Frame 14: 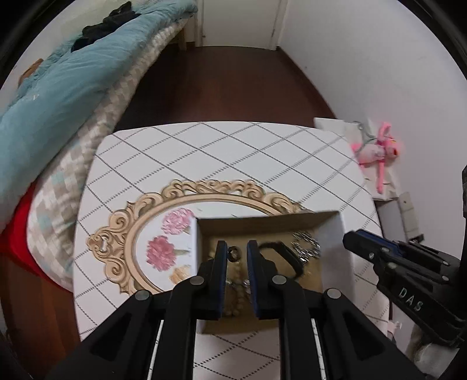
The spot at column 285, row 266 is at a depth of 229 mm.
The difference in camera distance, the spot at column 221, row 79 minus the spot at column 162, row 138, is 825 mm.
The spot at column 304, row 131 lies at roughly 341 mm from the camera.
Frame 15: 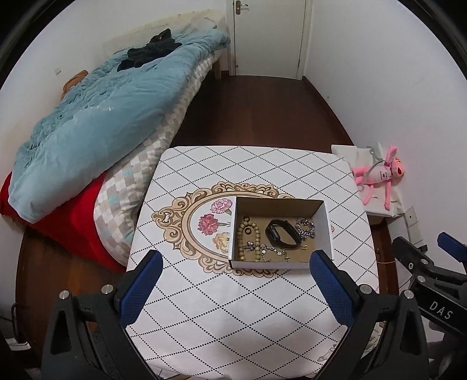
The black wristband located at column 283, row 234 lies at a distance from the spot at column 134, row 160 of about 445 mm.
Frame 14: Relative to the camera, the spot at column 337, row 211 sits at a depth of 196 mm.
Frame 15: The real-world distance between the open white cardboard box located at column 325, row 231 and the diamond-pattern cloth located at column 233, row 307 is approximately 219 mm.
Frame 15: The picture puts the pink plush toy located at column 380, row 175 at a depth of 665 mm.
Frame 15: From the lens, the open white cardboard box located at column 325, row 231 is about 298 mm away.
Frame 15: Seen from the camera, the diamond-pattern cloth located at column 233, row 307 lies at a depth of 284 mm.
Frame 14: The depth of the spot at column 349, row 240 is 140 mm.
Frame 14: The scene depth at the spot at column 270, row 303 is 64 mm.
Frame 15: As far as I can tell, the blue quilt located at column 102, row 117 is 355 mm from the camera.
